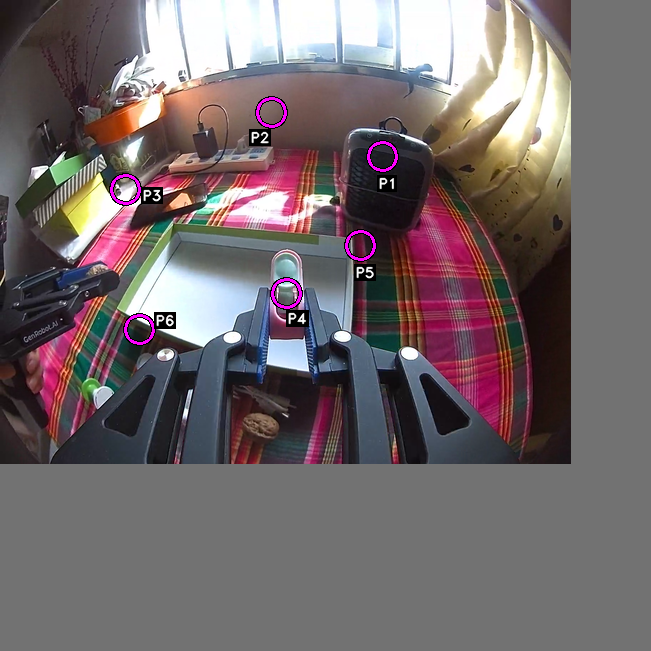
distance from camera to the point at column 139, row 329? 20.8 cm
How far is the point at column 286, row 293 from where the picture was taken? 10.9 cm
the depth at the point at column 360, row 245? 27.7 cm
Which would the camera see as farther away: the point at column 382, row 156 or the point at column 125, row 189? The point at column 125, row 189
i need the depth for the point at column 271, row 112 49.4 cm
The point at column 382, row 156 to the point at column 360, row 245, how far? 11.7 cm
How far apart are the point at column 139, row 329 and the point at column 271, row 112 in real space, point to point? 53.9 cm
